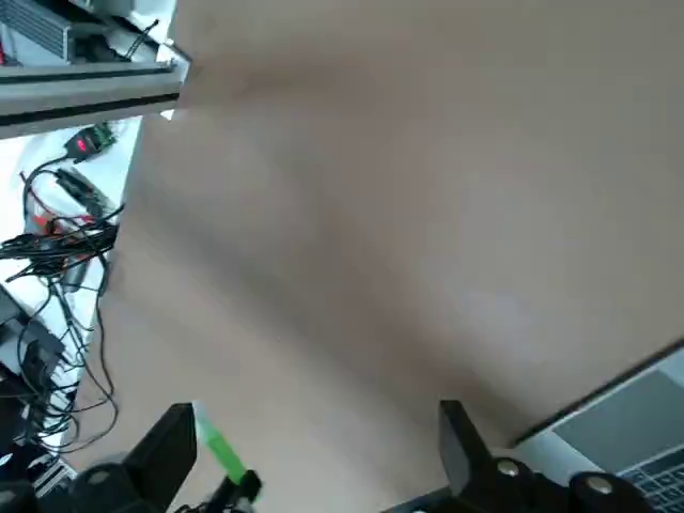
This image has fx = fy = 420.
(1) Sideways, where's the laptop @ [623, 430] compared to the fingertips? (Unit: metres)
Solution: 0.309 to the right
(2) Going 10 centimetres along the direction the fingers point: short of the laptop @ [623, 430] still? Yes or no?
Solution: yes
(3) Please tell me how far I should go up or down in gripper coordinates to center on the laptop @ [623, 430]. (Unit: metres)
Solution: 0.163 down
